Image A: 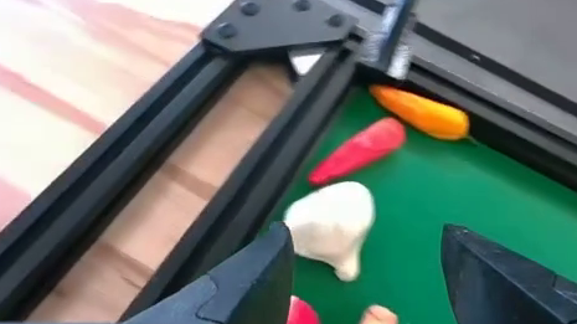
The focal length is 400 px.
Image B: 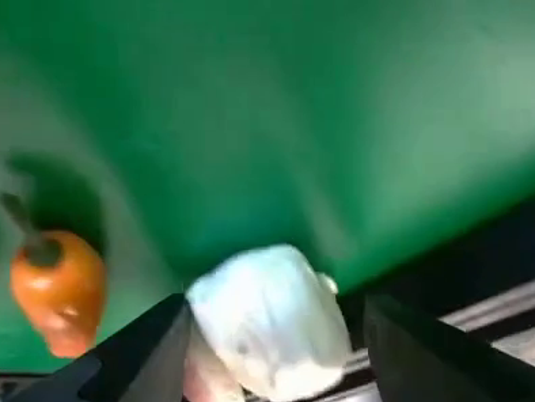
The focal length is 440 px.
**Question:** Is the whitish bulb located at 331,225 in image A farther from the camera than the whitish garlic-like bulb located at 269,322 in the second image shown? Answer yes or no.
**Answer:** yes

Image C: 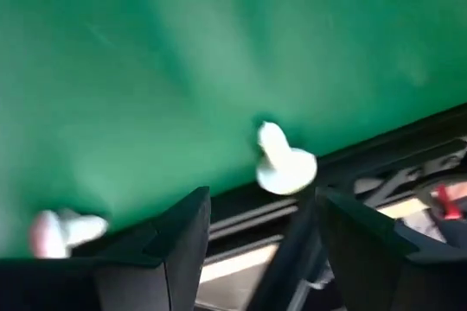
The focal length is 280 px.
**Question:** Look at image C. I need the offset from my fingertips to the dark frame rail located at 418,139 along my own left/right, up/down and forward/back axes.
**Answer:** right by 86 millimeters; up by 9 millimeters; forward by 52 millimeters

